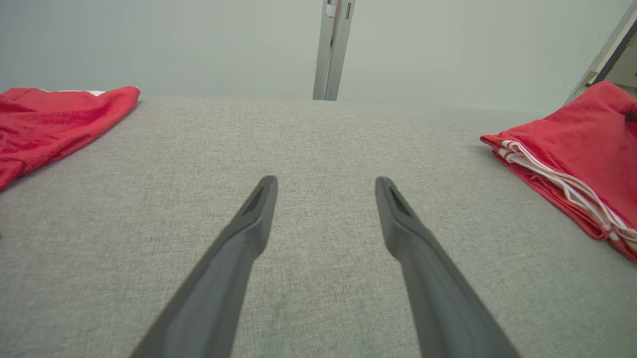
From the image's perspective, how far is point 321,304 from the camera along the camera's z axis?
6.03 inches

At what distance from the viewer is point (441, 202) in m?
0.235

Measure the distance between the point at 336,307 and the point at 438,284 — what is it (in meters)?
0.112

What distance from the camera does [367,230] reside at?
199 millimetres

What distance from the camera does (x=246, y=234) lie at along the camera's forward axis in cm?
7.5

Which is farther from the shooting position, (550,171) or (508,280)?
(550,171)

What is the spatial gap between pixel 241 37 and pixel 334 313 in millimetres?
645

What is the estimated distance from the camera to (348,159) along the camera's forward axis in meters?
0.270

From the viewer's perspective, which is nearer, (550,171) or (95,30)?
(550,171)

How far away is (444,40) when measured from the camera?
0.693 meters

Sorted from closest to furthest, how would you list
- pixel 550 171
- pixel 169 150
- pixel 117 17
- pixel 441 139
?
pixel 169 150 < pixel 550 171 < pixel 441 139 < pixel 117 17

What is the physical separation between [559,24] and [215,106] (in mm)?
1067

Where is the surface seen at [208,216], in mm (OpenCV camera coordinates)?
(-87, 37, 190)

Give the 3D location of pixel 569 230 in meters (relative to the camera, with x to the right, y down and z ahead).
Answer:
(0.255, 0.062, 0.232)

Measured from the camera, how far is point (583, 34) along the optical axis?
760 millimetres

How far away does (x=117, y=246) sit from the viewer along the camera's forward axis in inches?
6.37

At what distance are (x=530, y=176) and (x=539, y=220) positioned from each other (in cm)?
7.4

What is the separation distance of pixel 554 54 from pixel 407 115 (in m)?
0.832

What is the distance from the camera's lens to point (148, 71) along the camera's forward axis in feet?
1.967

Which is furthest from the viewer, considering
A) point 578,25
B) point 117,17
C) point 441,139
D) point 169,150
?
point 578,25

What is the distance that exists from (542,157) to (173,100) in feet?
1.648

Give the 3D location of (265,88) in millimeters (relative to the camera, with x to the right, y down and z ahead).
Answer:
(-149, -232, 681)
